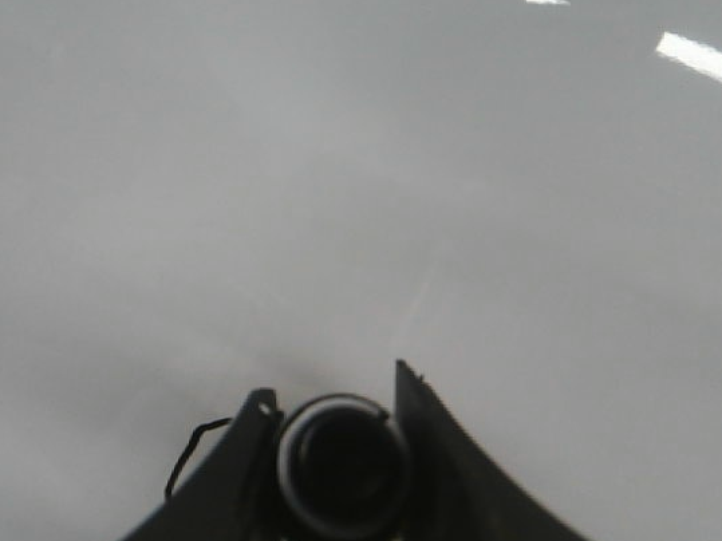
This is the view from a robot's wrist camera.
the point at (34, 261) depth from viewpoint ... 0.219 m.
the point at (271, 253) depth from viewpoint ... 0.202 m.
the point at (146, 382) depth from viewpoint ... 0.221 m.
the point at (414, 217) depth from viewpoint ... 0.193 m.
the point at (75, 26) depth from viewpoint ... 0.199 m.
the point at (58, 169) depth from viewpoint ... 0.210 m.
